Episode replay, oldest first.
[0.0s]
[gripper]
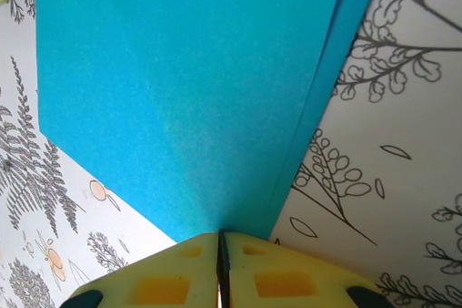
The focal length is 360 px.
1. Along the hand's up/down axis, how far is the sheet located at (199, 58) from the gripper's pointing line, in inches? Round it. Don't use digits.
Two inches up.
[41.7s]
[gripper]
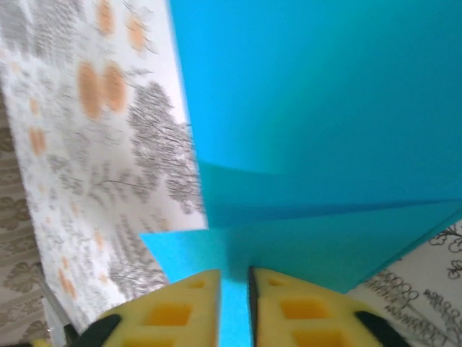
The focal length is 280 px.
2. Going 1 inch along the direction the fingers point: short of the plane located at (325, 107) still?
No.
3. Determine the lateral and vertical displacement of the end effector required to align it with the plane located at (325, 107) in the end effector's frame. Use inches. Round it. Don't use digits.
One inch to the right / two inches up.
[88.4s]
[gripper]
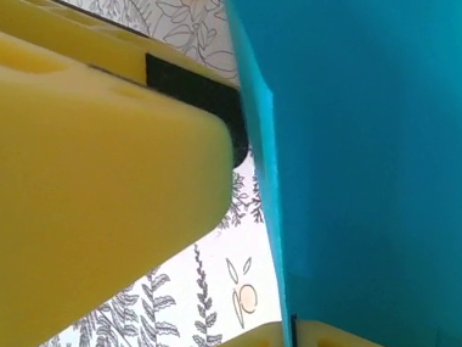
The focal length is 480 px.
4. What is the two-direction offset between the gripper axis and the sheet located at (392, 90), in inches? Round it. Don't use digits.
One inch to the right / two inches up.
